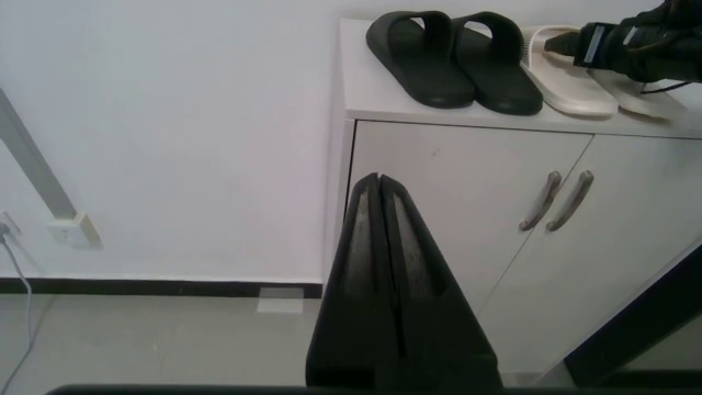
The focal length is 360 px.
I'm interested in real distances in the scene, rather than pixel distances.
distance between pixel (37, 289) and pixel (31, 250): 13.0 cm.
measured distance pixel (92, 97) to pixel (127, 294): 48.4 cm.
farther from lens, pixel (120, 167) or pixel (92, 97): Pixel (120, 167).
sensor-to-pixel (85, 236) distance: 66.5 cm.
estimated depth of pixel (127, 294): 80.7 cm.
